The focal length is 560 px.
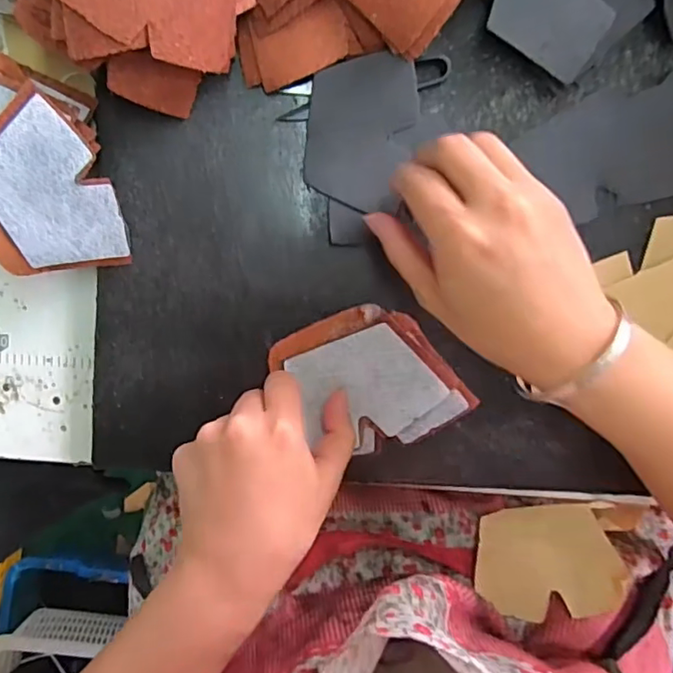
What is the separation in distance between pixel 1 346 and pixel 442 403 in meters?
0.28

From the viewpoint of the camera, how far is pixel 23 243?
0.29 meters

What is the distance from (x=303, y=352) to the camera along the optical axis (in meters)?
0.34

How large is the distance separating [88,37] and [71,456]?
0.26m

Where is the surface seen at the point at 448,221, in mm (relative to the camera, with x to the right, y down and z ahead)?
(47, -54, 263)

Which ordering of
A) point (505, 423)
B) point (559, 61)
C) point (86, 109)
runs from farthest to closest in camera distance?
point (505, 423) > point (559, 61) > point (86, 109)

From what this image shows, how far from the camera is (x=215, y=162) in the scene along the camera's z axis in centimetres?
32.3

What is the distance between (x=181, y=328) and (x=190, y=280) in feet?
0.10

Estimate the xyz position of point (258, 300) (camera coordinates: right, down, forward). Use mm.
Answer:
(-50, -24, 340)

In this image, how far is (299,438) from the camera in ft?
0.98

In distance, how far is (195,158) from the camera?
12.64 inches

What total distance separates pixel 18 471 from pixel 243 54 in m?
0.31

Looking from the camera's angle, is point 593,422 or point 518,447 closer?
point 593,422

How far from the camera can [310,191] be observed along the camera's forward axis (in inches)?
13.04

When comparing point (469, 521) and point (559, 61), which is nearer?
point (559, 61)

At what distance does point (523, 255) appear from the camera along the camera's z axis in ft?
0.86

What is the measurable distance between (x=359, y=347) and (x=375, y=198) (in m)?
0.09

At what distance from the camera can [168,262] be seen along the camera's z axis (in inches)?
12.92

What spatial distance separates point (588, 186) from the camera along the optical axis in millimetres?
354

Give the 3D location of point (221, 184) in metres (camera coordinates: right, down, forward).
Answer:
(-0.071, -0.093, 0.324)

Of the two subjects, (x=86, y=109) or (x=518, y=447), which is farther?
(x=518, y=447)

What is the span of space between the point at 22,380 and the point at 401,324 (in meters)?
0.24

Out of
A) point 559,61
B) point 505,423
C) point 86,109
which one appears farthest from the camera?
point 505,423
